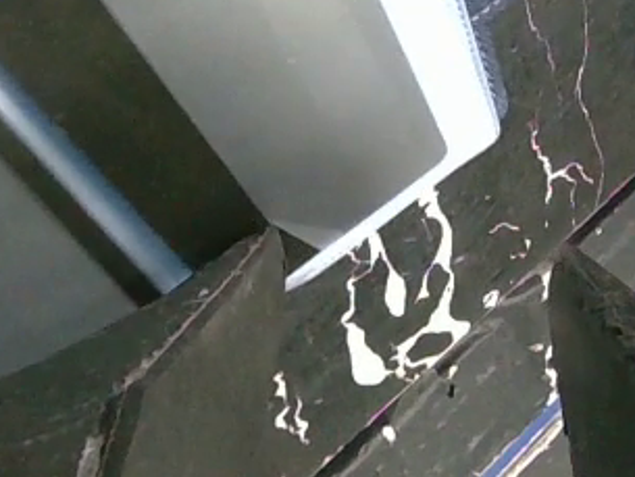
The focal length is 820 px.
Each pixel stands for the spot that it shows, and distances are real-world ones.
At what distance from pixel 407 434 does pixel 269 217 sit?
4.58 inches

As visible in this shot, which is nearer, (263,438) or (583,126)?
(263,438)

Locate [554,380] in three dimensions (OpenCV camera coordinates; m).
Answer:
(0.085, 0.051, 0.291)

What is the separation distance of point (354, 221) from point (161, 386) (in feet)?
0.267

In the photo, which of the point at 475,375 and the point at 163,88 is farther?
the point at 475,375

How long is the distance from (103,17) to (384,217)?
0.238 ft

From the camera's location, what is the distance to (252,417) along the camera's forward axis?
136 millimetres

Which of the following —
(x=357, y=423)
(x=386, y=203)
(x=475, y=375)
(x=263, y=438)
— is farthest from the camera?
(x=475, y=375)

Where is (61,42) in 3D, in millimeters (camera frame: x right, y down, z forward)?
(-36, -28, 118)

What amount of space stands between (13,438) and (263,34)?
8.3cm

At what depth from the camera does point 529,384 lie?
0.922ft

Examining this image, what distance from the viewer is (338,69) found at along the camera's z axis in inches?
5.64

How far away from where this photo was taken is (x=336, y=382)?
8.37 inches

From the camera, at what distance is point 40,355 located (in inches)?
5.66

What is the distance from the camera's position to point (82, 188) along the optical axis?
13.3 cm

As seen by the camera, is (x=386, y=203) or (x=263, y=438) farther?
(x=263, y=438)

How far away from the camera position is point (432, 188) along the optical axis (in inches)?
7.98

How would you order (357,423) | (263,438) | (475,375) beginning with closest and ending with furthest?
1. (263,438)
2. (357,423)
3. (475,375)

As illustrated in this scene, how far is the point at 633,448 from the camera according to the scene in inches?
3.54

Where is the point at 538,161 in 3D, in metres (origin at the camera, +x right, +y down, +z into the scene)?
(0.063, -0.022, 0.226)

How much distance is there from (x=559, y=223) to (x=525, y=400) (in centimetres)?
7.2

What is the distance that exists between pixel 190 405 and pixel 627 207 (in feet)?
0.701

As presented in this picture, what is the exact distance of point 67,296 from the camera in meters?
0.142
